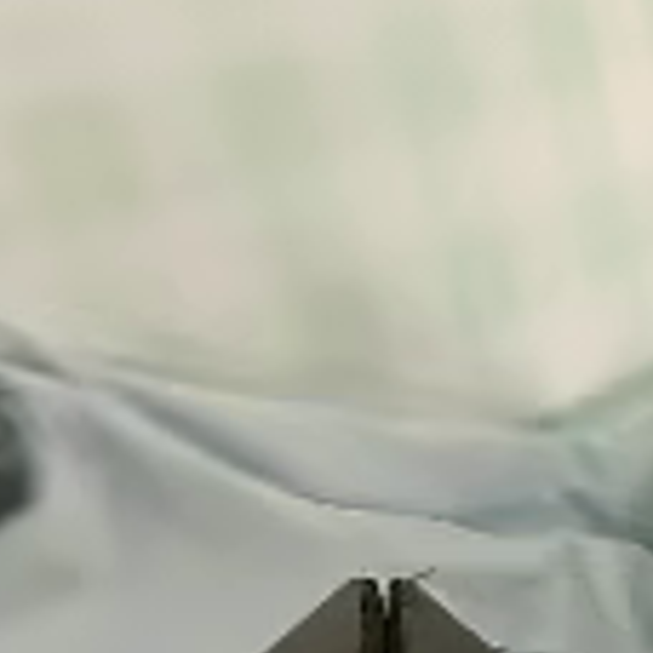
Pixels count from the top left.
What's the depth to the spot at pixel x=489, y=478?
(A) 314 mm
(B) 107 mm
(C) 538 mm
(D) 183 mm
C
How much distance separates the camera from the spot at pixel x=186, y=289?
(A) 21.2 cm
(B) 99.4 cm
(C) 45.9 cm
C
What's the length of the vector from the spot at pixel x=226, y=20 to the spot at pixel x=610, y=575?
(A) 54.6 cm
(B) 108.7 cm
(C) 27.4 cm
C
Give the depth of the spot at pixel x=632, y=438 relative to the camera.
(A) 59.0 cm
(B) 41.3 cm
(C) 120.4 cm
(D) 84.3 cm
A
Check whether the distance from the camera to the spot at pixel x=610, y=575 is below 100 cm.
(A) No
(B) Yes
B
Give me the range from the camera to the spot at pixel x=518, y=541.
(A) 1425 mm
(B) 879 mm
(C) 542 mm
C
